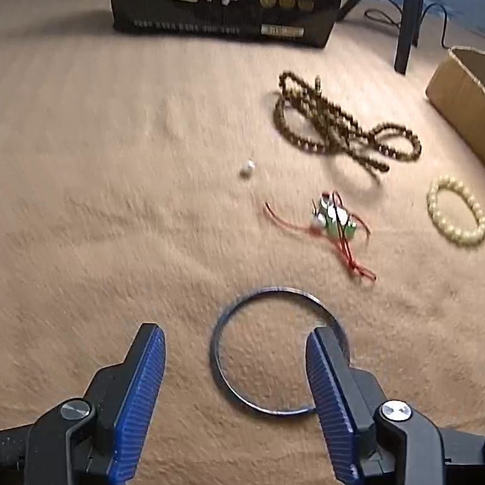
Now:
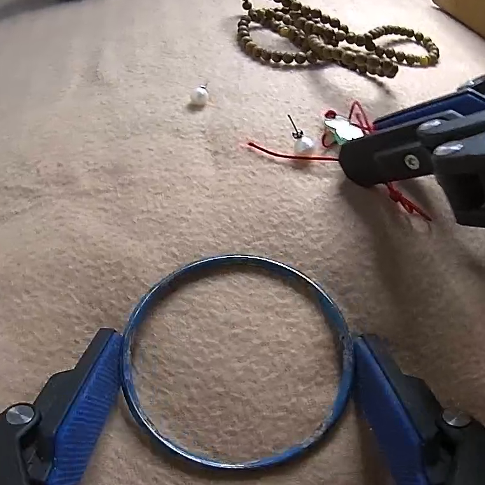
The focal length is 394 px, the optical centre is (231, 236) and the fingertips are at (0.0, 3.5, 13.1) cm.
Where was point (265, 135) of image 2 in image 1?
[293, 208]
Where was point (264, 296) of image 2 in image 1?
[289, 315]
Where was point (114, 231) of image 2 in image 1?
[193, 261]
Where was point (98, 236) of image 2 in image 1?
[182, 263]
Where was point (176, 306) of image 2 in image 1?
[236, 317]
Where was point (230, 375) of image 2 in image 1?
[267, 360]
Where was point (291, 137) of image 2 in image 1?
[311, 213]
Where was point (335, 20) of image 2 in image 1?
[349, 115]
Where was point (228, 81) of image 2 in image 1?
[267, 156]
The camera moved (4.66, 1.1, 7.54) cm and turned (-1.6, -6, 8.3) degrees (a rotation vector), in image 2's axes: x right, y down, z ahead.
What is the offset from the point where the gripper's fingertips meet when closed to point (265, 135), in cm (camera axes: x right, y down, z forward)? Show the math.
In image 1: (293, 208)
Lens distortion: small
Corrected for the turn = (293, 208) rotated by (1.6, 6, -8.3) degrees = (331, 184)
Parallax in x = 331 - 265 = 66 px
Pixels from centre = 331 - 231 = 100 px
Depth = (focal length * move right - pixels from centre * move ahead) / parallax = (394 * 4.66 - 100 * 7.54) / 66 = (1836.04 - 754) / 66 = 1082.04 / 66 = 16.4 cm
Right of the camera = (x - centre x) * depth / focal length = (265 - 231) * 16.4 / 394 = 1.4 cm
Down from the camera = (y - centre y) * depth / focal length = (135 - 236) * 16.4 / 394 = -4.2 cm
From the fingertips = (right, down, depth) - fingertips = (1.4, -4.2, 16.4) - (0.0, 3.5, 13.1) = (1.4, -7.7, 3.3) cm
If I closed now, would that point be between the fingertips? no
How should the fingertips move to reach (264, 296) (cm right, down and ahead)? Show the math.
In image 1: (289, 315)
Lens distortion: small
Corrected for the turn = (289, 315) rotated by (1.6, 6, -8.3) degrees = (342, 293)
Parallax in x = 342 - 264 = 78 px
Pixels from centre = 342 - 231 = 111 px
Depth = (focal length * move right - pixels from centre * move ahead) / parallax = (394 * 4.66 - 111 * 7.54) / 78 = (1836.04 - 836.94) / 78 = 999.1 / 78 = 12.8 cm
Right of the camera = (x - centre x) * depth / focal length = (264 - 231) * 12.8 / 394 = 1.1 cm
Down from the camera = (y - centre y) * depth / focal length = (296 - 236) * 12.8 / 394 = 1.9 cm
From the fingertips = (right, down, depth) - fingertips = (1.1, 1.9, 12.8) - (0.0, 3.5, 13.1) = (1.1, -1.6, -0.3) cm
If I closed now, would that point be between the fingertips? maybe
